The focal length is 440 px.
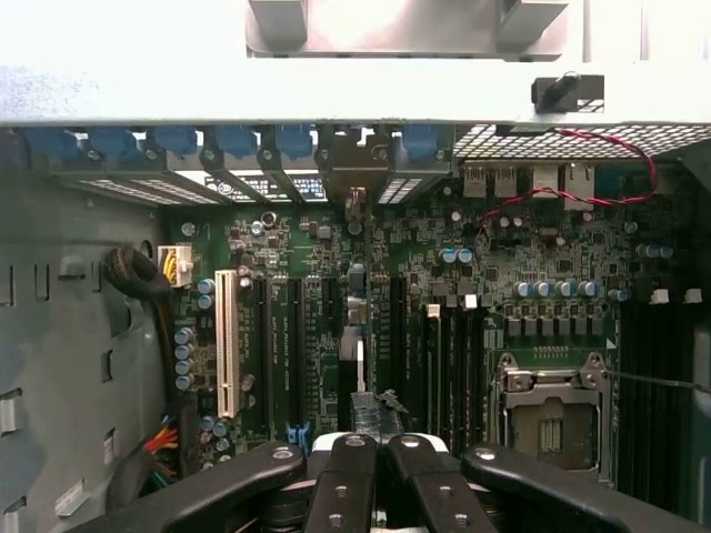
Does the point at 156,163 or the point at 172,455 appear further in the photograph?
the point at 172,455

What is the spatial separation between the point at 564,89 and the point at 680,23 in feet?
0.86

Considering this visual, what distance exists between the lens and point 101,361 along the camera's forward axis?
201mm

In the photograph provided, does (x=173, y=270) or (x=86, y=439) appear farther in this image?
(x=173, y=270)

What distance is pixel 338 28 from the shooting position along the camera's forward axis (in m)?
0.28

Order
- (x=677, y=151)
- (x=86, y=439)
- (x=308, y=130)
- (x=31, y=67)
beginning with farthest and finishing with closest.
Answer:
(x=677, y=151)
(x=86, y=439)
(x=308, y=130)
(x=31, y=67)

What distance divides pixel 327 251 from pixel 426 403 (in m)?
0.11

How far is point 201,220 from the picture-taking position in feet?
0.86

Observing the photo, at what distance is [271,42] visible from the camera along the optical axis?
0.903ft

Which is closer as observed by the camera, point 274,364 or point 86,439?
point 86,439

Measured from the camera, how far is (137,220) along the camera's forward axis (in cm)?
23.5

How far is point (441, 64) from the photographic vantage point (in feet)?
0.37

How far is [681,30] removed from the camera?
284 millimetres

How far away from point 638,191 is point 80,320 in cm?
31.1

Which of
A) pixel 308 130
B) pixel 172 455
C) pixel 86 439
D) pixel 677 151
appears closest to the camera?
pixel 308 130

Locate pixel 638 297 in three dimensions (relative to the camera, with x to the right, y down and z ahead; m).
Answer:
(0.172, 0.015, 0.263)

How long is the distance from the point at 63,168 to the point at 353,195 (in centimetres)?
11.2

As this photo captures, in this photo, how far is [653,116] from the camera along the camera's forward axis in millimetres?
116

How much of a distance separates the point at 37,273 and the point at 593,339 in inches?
11.43

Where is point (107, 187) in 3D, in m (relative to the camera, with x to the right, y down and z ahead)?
(-0.103, -0.035, 0.181)

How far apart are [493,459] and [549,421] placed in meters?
0.20

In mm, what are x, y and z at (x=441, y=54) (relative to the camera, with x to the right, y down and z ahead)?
(56, -141, 282)

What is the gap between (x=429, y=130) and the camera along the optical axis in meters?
0.14
